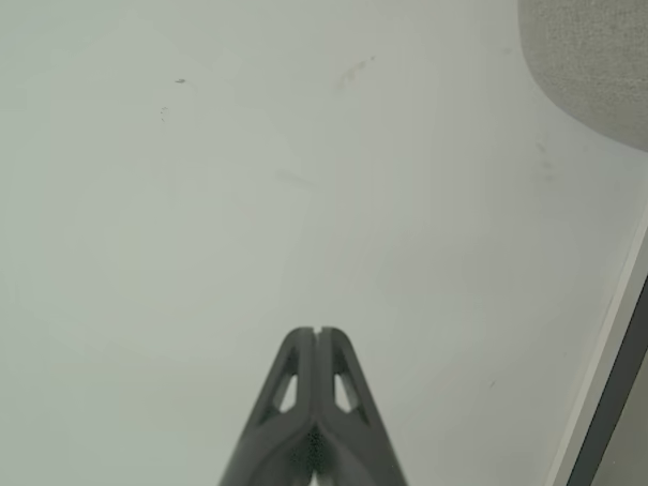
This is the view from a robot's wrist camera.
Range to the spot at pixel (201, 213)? 581 millimetres
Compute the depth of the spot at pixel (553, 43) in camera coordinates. 350 millimetres
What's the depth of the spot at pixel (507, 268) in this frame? 620 millimetres
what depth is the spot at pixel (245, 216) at 585 millimetres
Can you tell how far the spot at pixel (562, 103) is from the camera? 375 millimetres
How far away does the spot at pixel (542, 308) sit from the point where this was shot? 637 millimetres
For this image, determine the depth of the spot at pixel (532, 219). 606 millimetres
